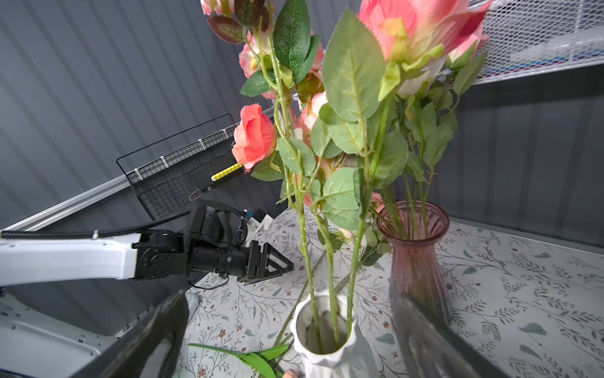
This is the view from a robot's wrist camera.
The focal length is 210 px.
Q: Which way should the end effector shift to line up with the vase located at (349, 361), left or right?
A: Right, as far as I can tell.
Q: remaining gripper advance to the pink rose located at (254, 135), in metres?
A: The pink rose located at (254, 135) is 0.188 metres ahead.
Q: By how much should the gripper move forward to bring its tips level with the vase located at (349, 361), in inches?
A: The vase located at (349, 361): 1.8 inches.
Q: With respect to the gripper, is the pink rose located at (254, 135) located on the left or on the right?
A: Pretty sure it's left.
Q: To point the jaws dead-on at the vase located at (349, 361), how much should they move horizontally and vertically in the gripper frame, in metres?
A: To line the gripper up with the vase located at (349, 361) in its own frame, it should move 0.057 metres right and 0.143 metres down.
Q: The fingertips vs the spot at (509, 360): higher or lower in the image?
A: In the image, the fingertips appear higher than the spot at (509, 360).
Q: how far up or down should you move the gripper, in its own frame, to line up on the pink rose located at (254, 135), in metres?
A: The up/down offset of the pink rose located at (254, 135) from the tool axis, in gripper coordinates, is 0.022 metres up.
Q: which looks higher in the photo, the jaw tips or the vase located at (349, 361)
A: In the photo, the jaw tips appear higher than the vase located at (349, 361).
